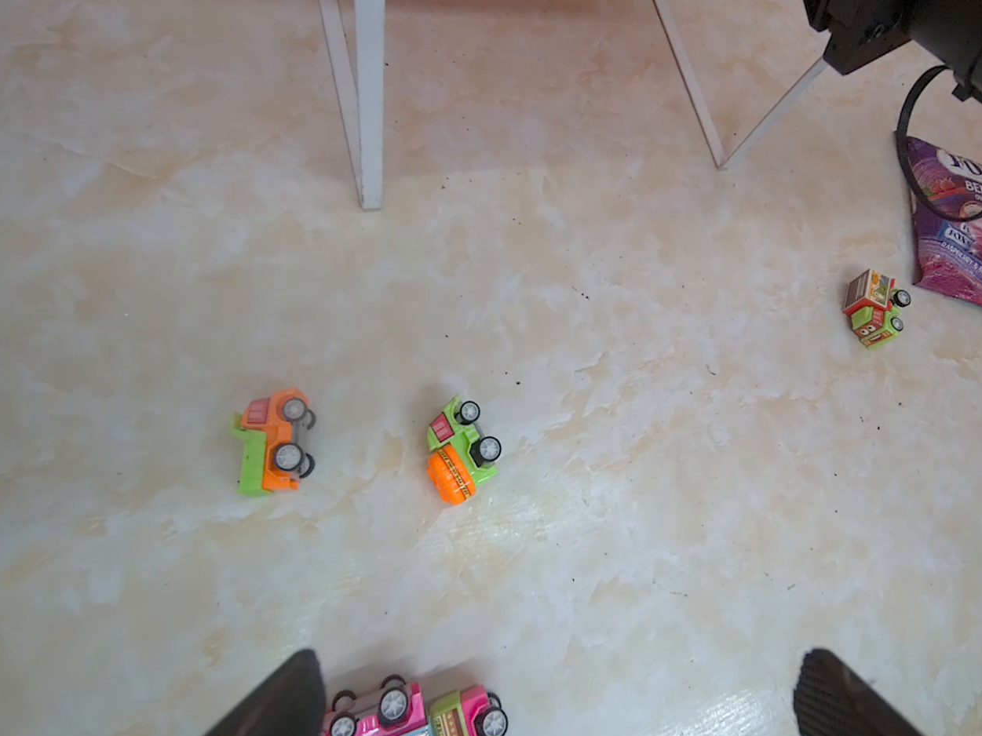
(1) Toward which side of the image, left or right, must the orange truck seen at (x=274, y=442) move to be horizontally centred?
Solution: right
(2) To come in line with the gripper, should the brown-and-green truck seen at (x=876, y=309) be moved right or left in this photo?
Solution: left
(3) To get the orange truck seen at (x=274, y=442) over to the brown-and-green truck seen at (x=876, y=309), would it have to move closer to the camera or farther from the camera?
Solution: farther
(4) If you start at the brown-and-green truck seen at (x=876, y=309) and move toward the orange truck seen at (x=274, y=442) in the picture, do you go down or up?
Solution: down
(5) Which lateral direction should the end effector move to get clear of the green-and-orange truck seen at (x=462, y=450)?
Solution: right
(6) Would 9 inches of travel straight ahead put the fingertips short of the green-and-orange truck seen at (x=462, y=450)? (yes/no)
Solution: No.
